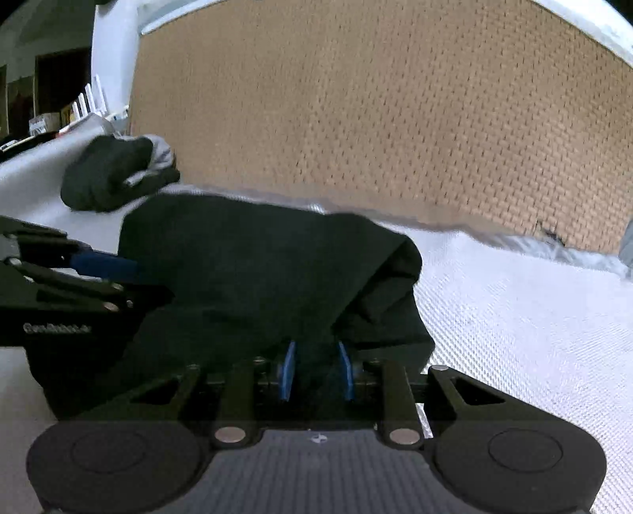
How far off is the surface at [474, 224] from whoever took this picture? Answer: 14.5 in
Which is the more faraway one, the surface at [502, 193] or the surface at [119, 149]? Answer: the surface at [119, 149]
Okay, the surface at [196, 144] versus the surface at [132, 401]: which one's closer to the camera? Answer: the surface at [132, 401]
From the camera, how far is the surface at [489, 212]? Answer: 15.1 in
Tell me the distance between the camera and the surface at [467, 312]. Answer: 8.9 in
How far off is the surface at [132, 401] from the surface at [196, 144]? Answer: 23.7 in
